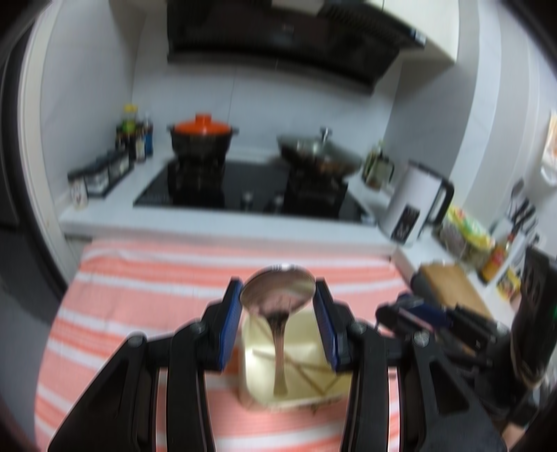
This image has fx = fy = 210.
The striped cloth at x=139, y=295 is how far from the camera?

35 cm, roughly.

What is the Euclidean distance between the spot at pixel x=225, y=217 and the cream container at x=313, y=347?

Around 37 cm, point to point.

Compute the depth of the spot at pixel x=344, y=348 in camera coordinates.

7 cm or so.

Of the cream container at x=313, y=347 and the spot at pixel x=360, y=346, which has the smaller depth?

Pretty sure it's the spot at pixel x=360, y=346.

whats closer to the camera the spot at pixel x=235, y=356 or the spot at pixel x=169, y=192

The spot at pixel x=235, y=356, by the look of it.

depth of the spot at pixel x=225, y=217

That's 54 cm.

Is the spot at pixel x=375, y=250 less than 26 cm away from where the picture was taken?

no

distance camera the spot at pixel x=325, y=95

It's roughly 83 cm from the lens.

